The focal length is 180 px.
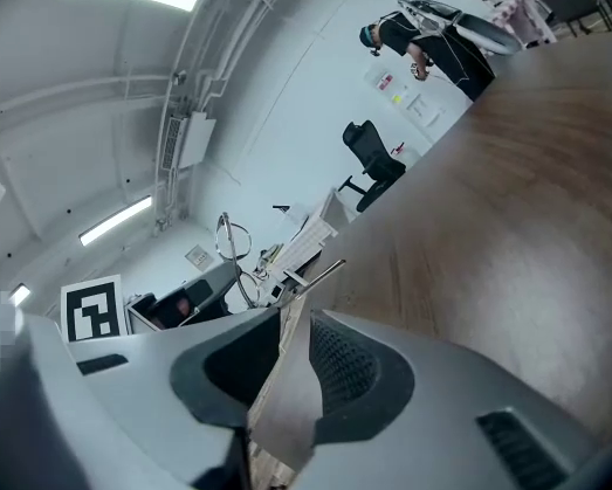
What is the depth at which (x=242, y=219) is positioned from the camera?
3396 mm

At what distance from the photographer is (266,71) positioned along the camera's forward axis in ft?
5.606

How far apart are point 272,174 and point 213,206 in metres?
1.689

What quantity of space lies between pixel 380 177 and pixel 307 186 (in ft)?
3.922

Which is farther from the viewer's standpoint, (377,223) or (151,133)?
(151,133)

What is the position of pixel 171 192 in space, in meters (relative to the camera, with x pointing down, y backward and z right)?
(-0.972, -2.799, -2.604)

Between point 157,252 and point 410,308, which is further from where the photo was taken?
point 157,252

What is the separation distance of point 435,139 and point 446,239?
6.830ft

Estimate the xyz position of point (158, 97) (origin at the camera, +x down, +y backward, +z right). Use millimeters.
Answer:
(-1843, -1363, -1883)

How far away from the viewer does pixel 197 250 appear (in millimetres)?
3660

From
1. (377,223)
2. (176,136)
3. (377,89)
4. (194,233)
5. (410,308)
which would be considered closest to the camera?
(410,308)

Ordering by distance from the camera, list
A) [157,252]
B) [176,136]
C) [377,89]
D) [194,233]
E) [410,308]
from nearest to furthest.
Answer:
1. [410,308]
2. [377,89]
3. [176,136]
4. [157,252]
5. [194,233]

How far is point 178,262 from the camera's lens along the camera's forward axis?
130.16 inches

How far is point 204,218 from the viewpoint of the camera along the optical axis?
3.766 meters

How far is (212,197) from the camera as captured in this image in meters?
3.312

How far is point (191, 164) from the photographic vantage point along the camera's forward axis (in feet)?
7.996

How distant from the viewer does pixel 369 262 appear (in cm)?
47.5

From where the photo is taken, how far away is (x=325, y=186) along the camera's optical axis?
98.57 inches

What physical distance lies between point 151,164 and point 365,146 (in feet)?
10.982

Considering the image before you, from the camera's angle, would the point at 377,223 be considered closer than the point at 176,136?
Yes

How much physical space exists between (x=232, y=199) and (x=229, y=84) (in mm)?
2017

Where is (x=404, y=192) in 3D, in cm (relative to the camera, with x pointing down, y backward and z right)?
(-16.6, -52.3, 32.3)

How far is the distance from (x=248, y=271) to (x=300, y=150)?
3229mm
